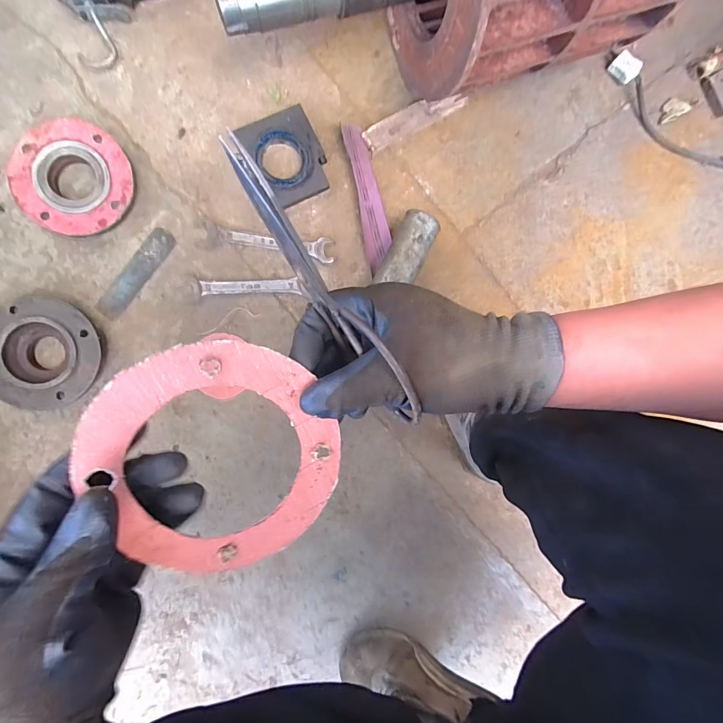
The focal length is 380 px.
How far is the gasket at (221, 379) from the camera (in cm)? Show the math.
Edge pixels: (69, 453), (340, 453)
Real size parallel to the image plane ≈ 17.0 cm
Size in pixels = 340 - 69 = 271 px
Depth = focal length × real size / size in pixels = 380 × 17.0 / 271 = 23.8 cm
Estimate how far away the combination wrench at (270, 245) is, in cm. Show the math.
Edge pixels: (206, 237), (333, 257)
Real size parallel to the image plane ≈ 20.0 cm
Size in pixels = √((333 - 206)² + (257 - 237)²) = 129 px
Depth = focal length × real size / size in pixels = 380 × 20.0 / 129 = 58.9 cm
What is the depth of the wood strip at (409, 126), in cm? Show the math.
Edge pixels: (366, 143), (461, 94)
Real size parallel to the image plane ≈ 17.3 cm
Size in pixels = √((461 - 366)² + (143 - 94)²) = 107 px
Depth = focal length × real size / size in pixels = 380 × 17.3 / 107 = 61.4 cm
